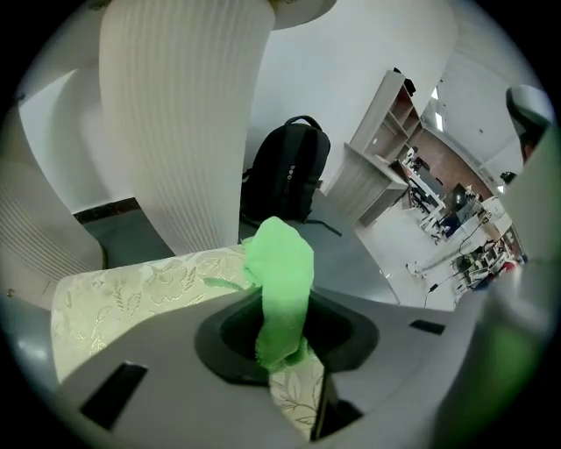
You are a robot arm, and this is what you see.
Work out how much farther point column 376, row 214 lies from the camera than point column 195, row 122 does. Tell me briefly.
By about 46 inches.
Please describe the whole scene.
A wide-angle camera looks past a gripper that holds a green cloth over a pale surface with a leafy pattern. Behind it are large cream-coloured ribbed forms, a black backpack against a white wall, and a wooden shelving unit. On the right, the view opens into a room containing cluttered desks beneath ceiling lights.
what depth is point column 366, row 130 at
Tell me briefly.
27 inches from the camera.
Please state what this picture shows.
The picture shows a gripper holding a piece of green cloth above a pale patterned fabric surface, with a backpack and a cluttered room in the background.
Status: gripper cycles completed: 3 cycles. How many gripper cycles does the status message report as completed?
The status message reports 3 cycles completed.
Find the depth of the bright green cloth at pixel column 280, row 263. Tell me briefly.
Around 4 inches.
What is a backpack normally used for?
A backpack is normally used for carrying personal belongings on one's back.
